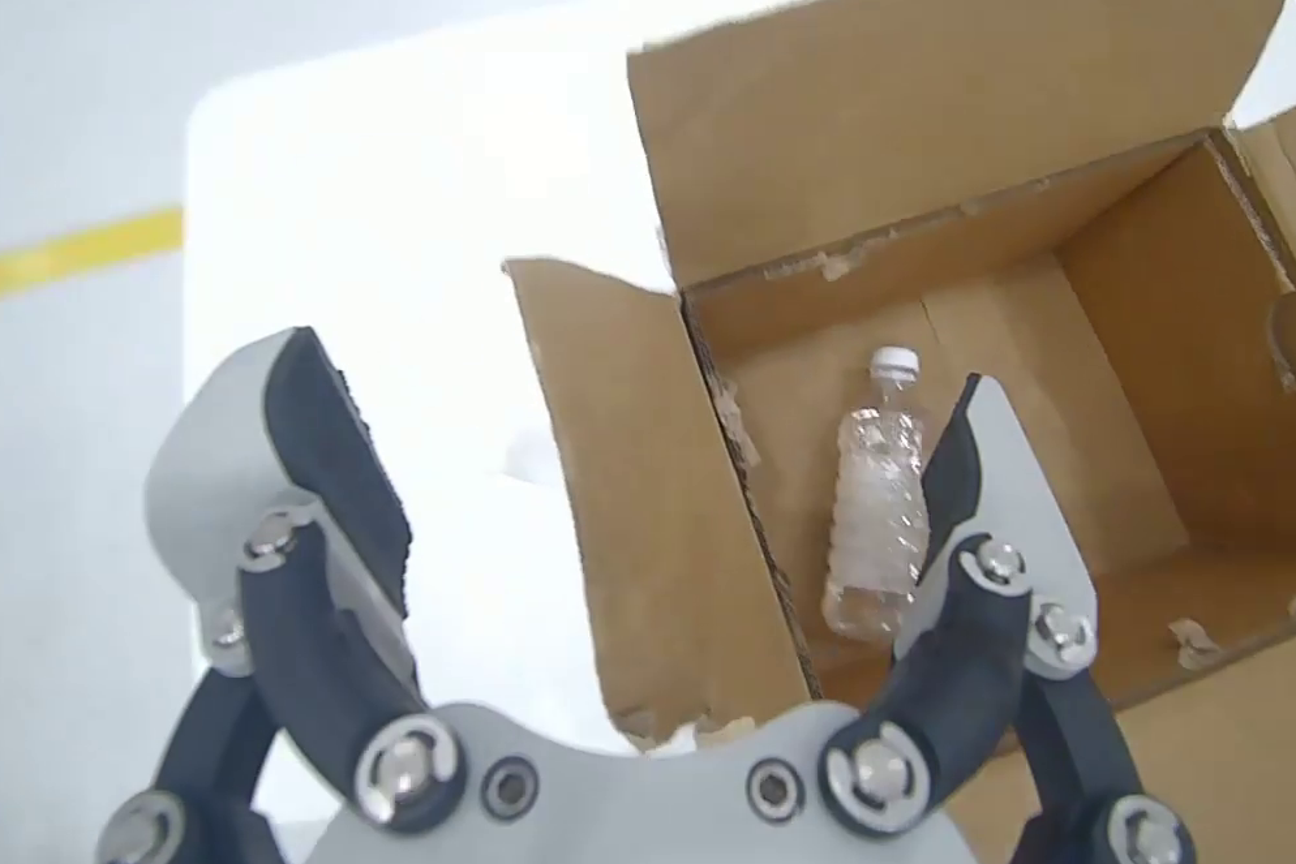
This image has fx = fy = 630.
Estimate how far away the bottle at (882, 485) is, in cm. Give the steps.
True size ≈ 18.5 cm
Opposite edges: (868, 641), (895, 347)
Size in the image = √((895 − 868)² + (641 − 347)²) = 295 px
Distance from the camera = focal length × true size ÷ size in the image = 630 × 18.5 ÷ 295 = 39.5 cm
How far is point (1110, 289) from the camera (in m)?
0.416
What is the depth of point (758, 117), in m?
0.249
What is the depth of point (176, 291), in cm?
116.0
